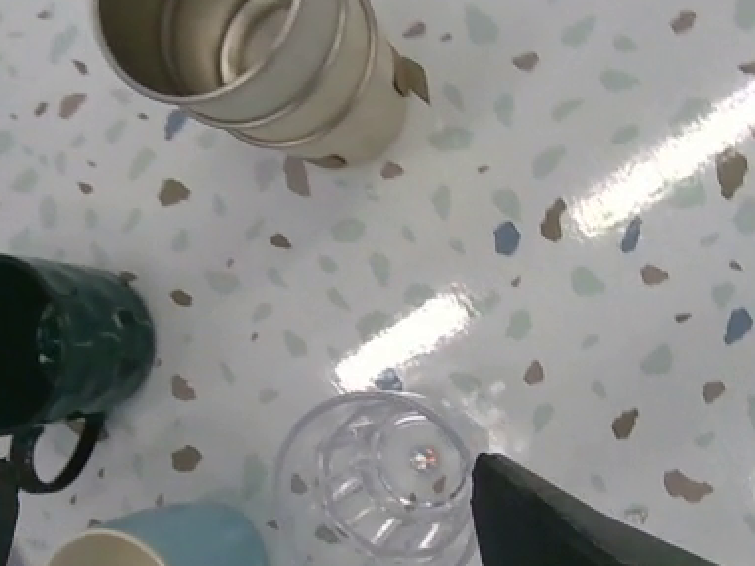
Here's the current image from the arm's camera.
**how far the desk tumbler seen at column 379, row 493 from gripper fingers
[A] 66 mm
[B] 250 mm
[C] 487 mm
[D] 128 mm**
[B]

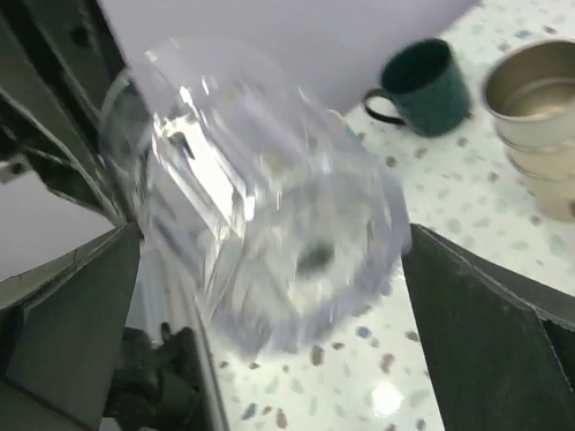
**how far the tumbler seen at column 264, row 197 from gripper fingers
[A] 38 mm
[B] 67 mm
[C] 22 mm**
[A]

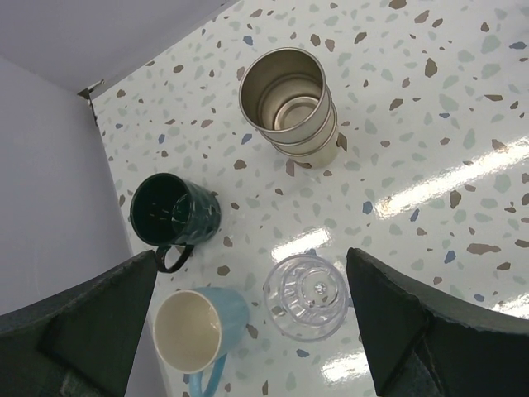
**how far the light blue mug seen at column 199, row 332 from gripper fingers
[A] 560 mm
[B] 1106 mm
[C] 283 mm**
[C]

